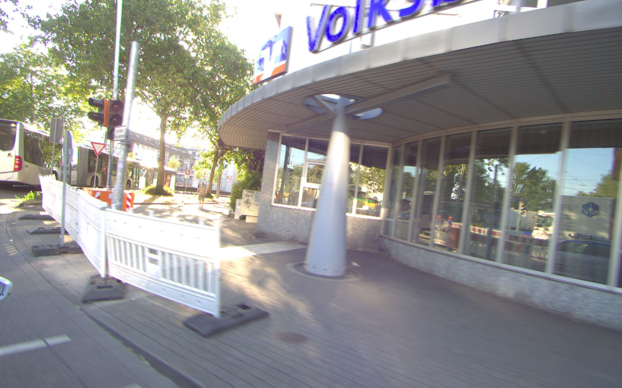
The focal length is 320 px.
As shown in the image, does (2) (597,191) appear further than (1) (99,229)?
Yes

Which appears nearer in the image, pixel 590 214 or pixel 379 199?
pixel 590 214

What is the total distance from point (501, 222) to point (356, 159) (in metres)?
4.23

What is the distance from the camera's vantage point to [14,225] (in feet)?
25.9

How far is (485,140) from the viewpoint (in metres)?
6.37

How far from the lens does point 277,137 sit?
9.19 meters

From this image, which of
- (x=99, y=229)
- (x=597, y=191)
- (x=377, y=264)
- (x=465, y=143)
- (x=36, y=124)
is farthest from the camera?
(x=36, y=124)

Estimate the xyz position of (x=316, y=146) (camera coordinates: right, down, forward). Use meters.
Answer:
(0.11, -1.57, 9.33)

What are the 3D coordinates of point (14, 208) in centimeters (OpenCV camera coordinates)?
(-1001, 19, 1075)

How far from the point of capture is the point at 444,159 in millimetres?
6761

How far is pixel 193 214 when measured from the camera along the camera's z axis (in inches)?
578

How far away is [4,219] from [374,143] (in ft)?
33.8

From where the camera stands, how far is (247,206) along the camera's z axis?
13.1m

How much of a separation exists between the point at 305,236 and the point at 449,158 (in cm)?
430

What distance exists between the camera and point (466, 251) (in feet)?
20.5

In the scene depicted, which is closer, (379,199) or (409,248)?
(409,248)

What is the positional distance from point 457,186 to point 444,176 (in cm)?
33

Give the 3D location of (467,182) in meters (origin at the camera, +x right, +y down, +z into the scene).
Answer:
(3.25, -0.40, 6.68)

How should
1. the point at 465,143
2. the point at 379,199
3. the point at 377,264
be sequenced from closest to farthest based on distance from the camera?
1. the point at 465,143
2. the point at 377,264
3. the point at 379,199

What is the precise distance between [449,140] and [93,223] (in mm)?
6749

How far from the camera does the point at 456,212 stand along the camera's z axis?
6.75 meters

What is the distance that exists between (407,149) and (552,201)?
3.48m

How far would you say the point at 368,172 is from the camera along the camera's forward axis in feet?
30.1
